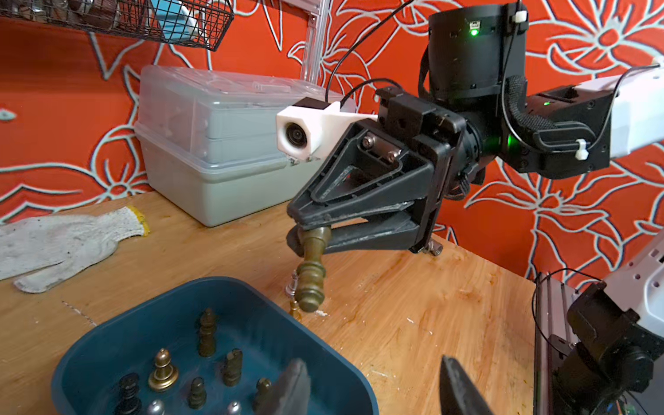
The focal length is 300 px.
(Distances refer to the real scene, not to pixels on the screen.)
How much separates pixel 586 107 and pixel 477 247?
56.9cm

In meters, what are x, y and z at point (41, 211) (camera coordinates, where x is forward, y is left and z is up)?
(0.511, 0.431, -0.006)

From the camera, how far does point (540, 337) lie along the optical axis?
0.455 meters

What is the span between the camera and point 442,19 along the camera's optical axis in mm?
204

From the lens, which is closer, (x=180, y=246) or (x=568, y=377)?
(x=568, y=377)

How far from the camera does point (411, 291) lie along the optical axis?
1.638ft

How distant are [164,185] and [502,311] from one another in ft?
2.118

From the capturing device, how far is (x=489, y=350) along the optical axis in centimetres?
41.7

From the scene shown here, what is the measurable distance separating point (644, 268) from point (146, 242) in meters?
0.657

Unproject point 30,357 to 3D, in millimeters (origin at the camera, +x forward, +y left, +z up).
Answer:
(329, 285, -135)

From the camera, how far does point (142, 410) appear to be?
29.7 cm

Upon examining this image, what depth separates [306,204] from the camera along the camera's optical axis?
0.547ft

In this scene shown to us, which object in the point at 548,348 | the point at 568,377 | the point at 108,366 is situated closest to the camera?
the point at 108,366

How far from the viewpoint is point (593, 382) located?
1.078 feet

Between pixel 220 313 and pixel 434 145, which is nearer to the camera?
pixel 434 145

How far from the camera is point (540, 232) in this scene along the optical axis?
0.622 m

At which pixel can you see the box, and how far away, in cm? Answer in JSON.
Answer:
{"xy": [219, 283], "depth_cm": 36.2}

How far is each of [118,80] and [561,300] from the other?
0.890m
